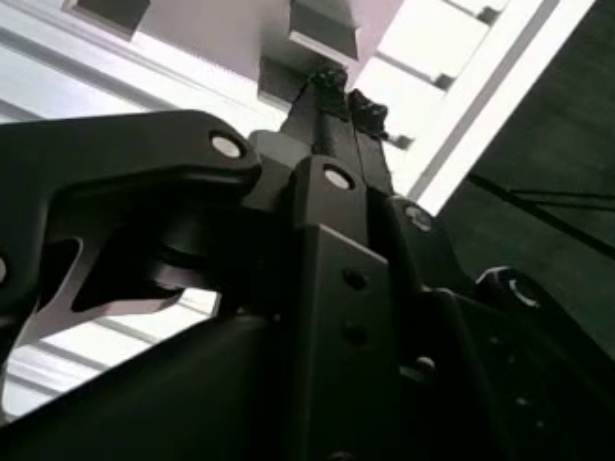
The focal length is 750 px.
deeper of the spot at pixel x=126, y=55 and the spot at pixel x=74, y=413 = The spot at pixel x=126, y=55.
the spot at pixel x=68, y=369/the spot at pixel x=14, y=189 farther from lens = The spot at pixel x=68, y=369.
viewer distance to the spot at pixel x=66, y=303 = 9.9 cm.
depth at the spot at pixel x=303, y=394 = 7.3 cm.
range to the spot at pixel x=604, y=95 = 130.0 cm.
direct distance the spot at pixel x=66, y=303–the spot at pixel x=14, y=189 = 2.1 cm.
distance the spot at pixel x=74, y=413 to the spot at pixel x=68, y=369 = 45.9 cm.
